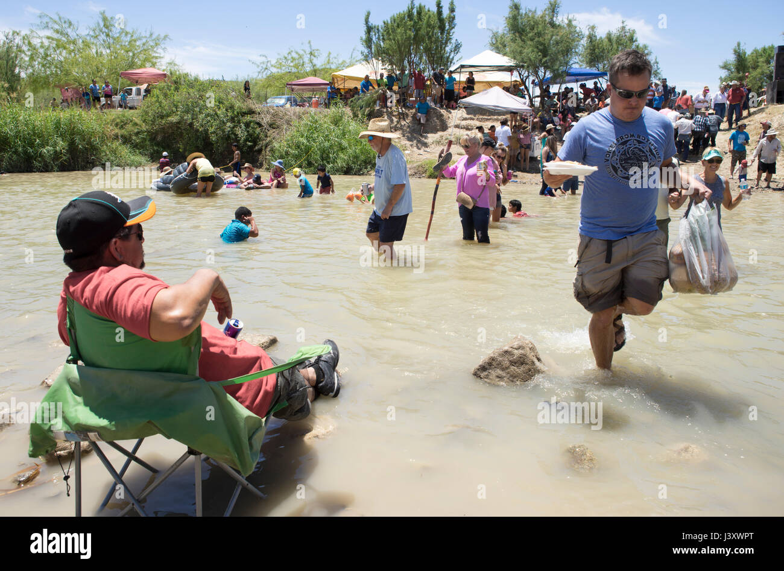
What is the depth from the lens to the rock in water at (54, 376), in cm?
383.4
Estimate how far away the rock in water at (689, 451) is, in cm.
301.4
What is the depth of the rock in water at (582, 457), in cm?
295.5
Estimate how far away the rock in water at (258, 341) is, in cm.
439.8
